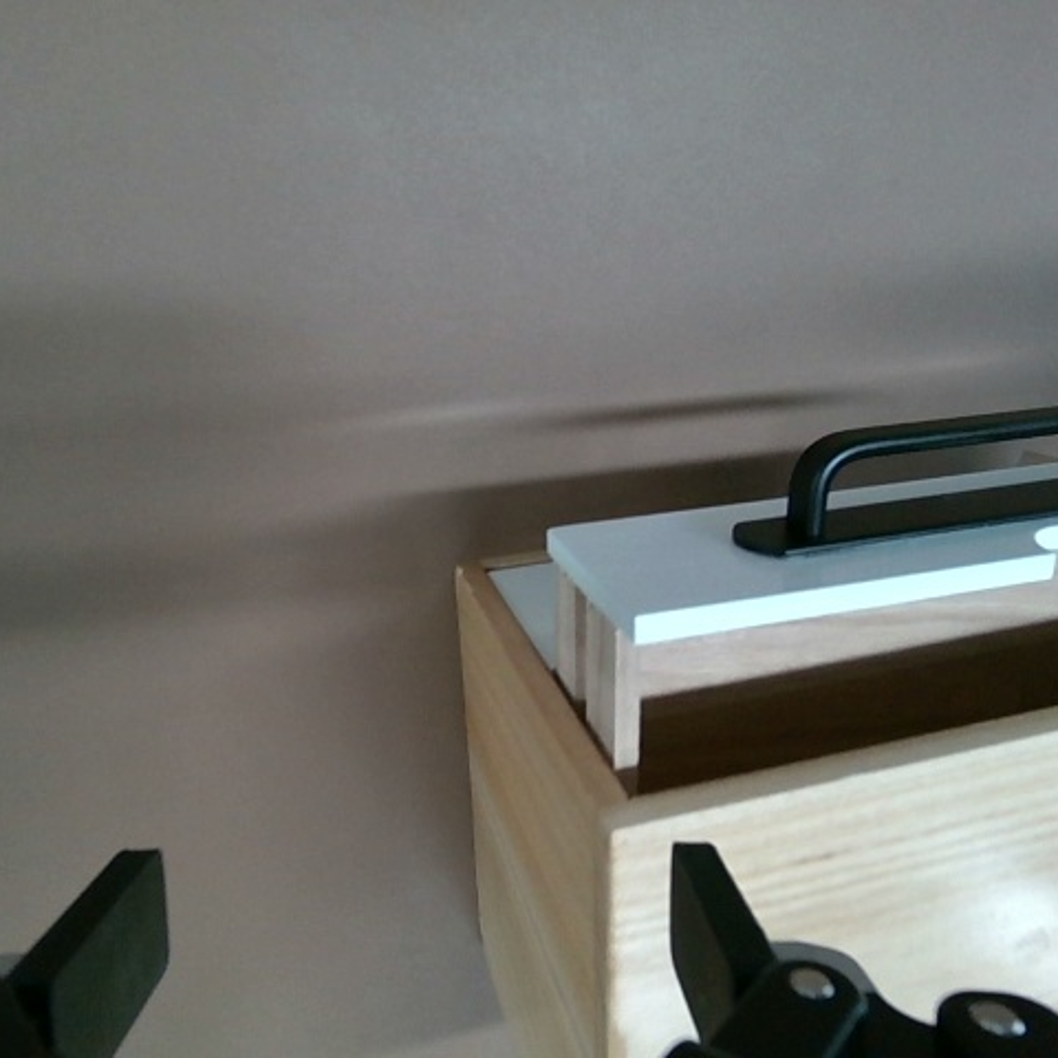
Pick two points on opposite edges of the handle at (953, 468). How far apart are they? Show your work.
Physical size: about 3.8 cm
Edge pixels: (946, 419), (963, 528)
Apparent size = sqrt((963 - 946)^2 + (528 - 419)^2) = 110 px
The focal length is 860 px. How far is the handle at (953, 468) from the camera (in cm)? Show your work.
Distance from the camera = focal length * physical size / apparent size = 860 * 3.8 / 110 = 29.7 cm
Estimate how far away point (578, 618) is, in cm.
29.3
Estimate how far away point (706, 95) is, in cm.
38.0
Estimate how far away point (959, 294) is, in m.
0.45
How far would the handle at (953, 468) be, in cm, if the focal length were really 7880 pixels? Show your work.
Distance from the camera = focal length * physical size / apparent size = 7880 * 3.8 / 110 = 272.2 cm
